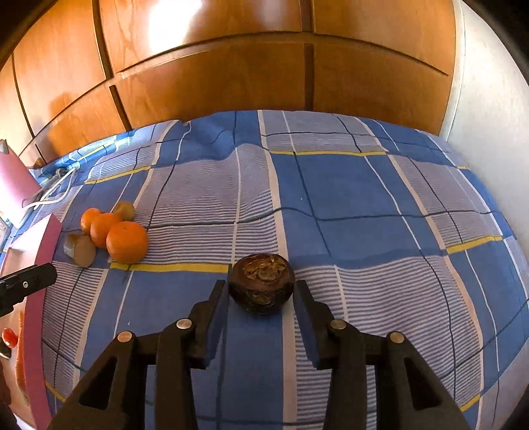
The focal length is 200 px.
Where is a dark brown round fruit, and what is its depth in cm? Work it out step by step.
Location: (261, 283)
Opposite edges: (261, 253), (261, 314)
Apparent size = 314 - 253 = 61 px
Actual size ≈ 3.8 cm
Depth = focal length × actual size / apparent size = 200 × 3.8 / 61 = 12.5 cm
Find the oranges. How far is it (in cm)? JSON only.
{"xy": [127, 246], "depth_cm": 14.4}
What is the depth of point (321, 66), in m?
0.269
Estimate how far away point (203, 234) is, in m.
0.175
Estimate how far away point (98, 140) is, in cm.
33.7
